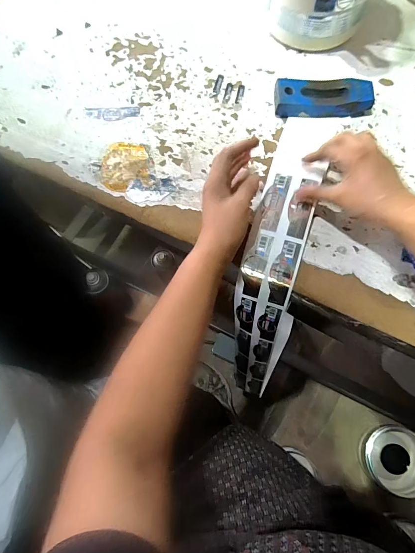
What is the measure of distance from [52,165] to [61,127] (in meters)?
0.07

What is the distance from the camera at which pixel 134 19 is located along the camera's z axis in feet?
1.82

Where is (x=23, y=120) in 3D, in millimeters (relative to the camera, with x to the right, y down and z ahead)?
(-271, -229, 483)

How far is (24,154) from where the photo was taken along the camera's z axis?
0.46 metres

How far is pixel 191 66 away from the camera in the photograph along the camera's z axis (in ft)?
1.70

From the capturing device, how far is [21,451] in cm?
41.5

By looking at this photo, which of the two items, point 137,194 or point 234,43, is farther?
point 234,43

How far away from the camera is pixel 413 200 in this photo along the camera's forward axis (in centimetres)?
32.7

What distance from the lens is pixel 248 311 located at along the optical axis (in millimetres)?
437

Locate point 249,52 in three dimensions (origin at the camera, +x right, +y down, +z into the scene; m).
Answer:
(0.068, -0.361, 0.527)

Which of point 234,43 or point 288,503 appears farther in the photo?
point 234,43

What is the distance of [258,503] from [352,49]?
0.68 m

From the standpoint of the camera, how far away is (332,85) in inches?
18.26

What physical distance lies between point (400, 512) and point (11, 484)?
2.710 feet

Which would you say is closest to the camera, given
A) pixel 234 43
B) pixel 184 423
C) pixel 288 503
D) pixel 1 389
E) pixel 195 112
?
pixel 288 503

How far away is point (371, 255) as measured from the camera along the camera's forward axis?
394mm

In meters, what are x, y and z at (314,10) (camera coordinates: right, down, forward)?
(0.154, -0.379, 0.468)

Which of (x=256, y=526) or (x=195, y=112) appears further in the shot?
(x=195, y=112)

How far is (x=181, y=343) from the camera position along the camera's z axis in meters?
0.31

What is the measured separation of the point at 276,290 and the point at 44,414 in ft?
1.48

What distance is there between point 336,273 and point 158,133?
320mm

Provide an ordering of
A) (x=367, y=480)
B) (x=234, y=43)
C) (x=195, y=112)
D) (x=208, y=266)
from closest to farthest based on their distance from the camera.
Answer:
1. (x=208, y=266)
2. (x=195, y=112)
3. (x=234, y=43)
4. (x=367, y=480)

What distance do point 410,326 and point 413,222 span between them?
127 millimetres
